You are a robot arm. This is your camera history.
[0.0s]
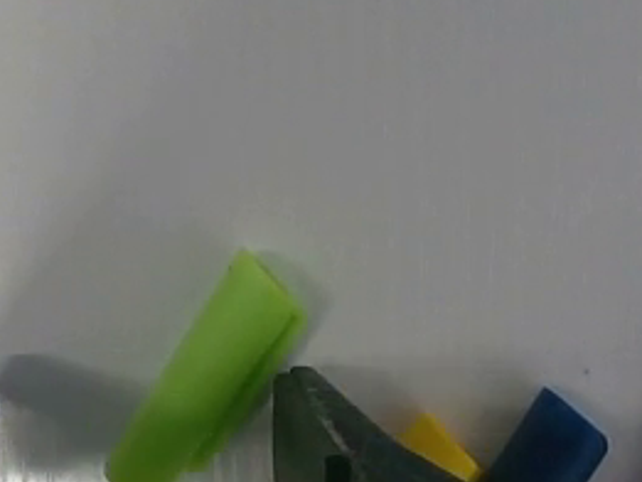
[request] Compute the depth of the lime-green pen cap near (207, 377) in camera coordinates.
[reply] 5.7 inches
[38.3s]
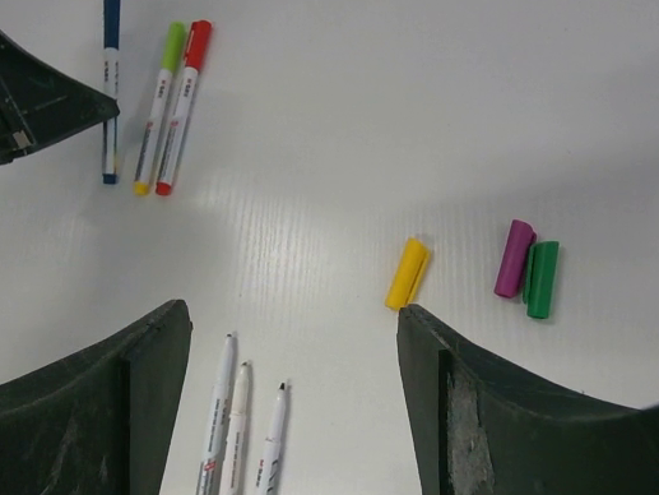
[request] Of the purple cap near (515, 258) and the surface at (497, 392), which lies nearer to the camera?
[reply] the surface at (497, 392)
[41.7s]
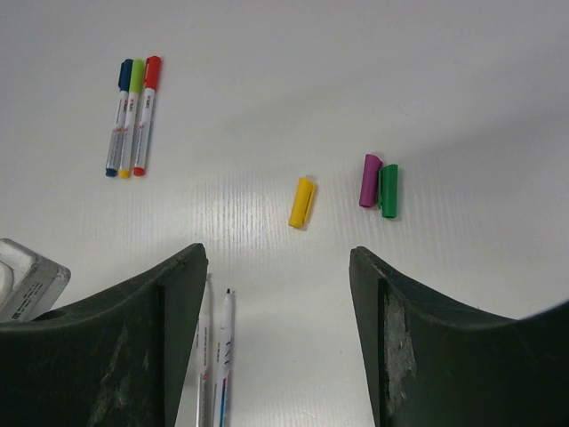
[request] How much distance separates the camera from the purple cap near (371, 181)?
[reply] 10.8 inches
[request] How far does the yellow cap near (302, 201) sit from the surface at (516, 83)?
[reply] 7.3 inches
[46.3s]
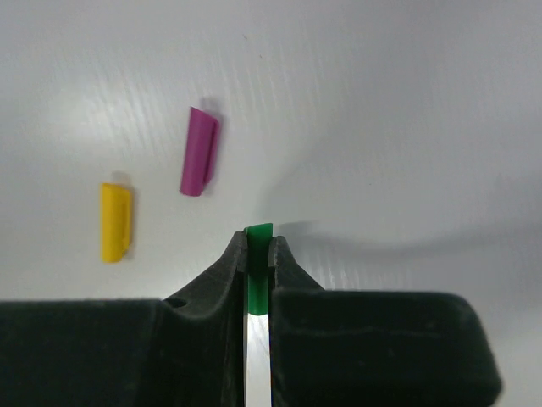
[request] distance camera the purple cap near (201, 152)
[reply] 6.3 inches
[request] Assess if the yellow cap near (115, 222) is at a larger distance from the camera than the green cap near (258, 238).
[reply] yes
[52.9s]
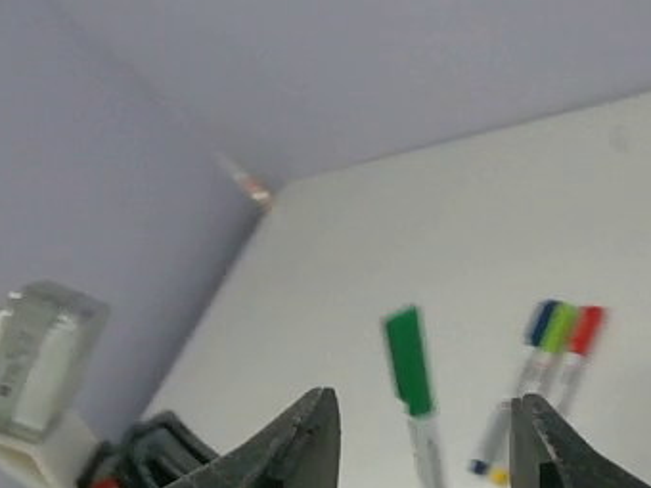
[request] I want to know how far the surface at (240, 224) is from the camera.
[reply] 40.0 inches
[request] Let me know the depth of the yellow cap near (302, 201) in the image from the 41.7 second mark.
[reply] 11.4 inches
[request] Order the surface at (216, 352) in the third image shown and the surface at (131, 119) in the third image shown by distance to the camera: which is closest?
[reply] the surface at (216, 352) in the third image shown
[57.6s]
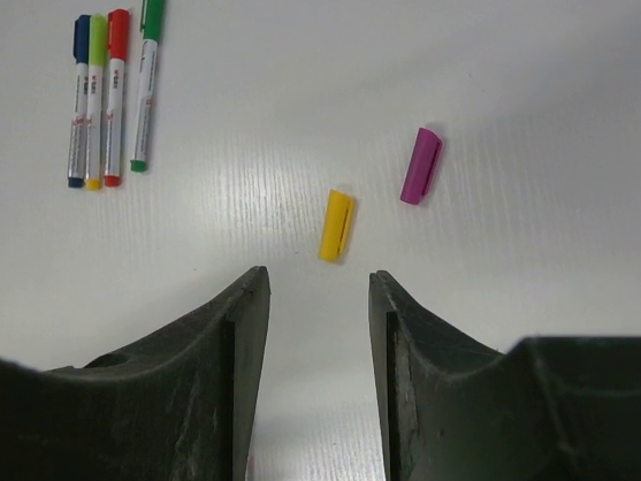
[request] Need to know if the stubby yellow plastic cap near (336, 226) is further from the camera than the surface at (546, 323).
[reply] yes
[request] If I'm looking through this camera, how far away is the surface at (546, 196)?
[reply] 9.0 inches
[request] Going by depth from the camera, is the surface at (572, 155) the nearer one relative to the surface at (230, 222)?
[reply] yes
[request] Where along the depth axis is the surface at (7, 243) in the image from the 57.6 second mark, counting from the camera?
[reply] 15.4 inches
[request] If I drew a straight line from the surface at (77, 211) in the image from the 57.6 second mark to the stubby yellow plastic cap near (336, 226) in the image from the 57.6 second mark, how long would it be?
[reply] 8.8 inches
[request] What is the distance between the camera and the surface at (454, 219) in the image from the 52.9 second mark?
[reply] 27.6 inches
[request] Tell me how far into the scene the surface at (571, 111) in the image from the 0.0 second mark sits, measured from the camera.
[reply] 5.7 inches
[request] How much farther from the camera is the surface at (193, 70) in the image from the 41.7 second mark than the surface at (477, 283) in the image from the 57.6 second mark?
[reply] 5.4 inches
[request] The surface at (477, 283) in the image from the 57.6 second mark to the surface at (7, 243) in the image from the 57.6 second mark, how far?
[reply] 15.1 inches
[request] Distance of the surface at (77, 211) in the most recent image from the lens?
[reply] 14.2 inches
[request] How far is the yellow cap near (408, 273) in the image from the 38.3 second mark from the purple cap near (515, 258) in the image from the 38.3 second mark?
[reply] 2.3 inches
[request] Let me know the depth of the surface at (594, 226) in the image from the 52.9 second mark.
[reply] 22.5 inches
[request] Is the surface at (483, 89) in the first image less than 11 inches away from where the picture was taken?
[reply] yes
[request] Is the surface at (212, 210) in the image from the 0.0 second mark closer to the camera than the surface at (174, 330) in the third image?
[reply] no
